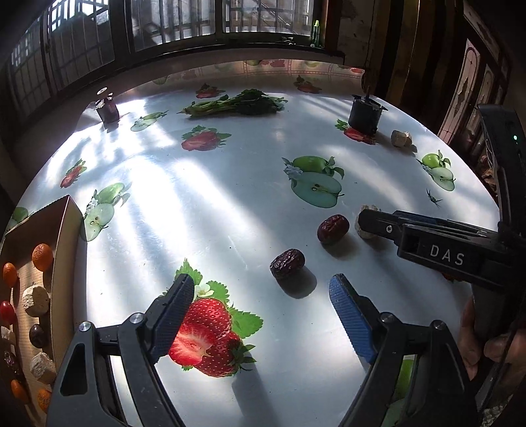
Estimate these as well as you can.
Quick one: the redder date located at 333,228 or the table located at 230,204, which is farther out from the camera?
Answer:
table
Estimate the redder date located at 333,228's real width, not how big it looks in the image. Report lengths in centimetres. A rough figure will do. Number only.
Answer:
2
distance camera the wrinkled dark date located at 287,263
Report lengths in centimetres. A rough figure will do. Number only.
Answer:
14
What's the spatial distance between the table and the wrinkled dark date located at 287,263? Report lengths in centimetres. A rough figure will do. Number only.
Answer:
9
